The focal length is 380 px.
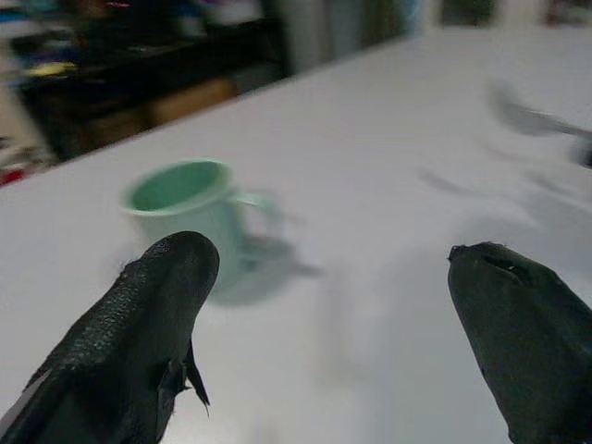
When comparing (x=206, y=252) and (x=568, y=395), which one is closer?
(x=568, y=395)

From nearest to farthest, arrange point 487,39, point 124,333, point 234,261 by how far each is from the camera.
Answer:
point 124,333 < point 234,261 < point 487,39

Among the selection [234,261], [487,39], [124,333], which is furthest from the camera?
[487,39]

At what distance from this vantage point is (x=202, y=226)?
272 millimetres

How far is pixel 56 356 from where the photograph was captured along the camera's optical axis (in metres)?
0.056

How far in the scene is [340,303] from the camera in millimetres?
280

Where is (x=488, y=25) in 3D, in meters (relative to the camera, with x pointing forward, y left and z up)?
(1.033, -0.525, 0.546)

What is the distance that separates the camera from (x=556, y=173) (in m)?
0.370

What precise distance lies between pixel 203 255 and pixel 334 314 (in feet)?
0.638

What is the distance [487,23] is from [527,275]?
120.7cm

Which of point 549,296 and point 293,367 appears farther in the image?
point 293,367

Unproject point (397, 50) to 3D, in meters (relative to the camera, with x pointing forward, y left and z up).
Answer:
(0.930, -0.243, 0.427)

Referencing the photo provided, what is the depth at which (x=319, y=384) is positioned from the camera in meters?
0.229

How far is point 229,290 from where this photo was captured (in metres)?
0.310

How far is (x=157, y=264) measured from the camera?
0.256ft

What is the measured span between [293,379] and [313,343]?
29 millimetres

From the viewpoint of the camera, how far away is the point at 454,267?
3.89 inches

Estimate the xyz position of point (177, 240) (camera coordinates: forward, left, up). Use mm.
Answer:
(90, 29, -5)

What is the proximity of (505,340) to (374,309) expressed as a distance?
19.7 cm

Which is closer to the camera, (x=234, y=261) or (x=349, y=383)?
(x=349, y=383)

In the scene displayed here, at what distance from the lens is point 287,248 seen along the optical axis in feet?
1.126

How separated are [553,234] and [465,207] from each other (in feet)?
0.240

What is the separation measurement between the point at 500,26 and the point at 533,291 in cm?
117.8
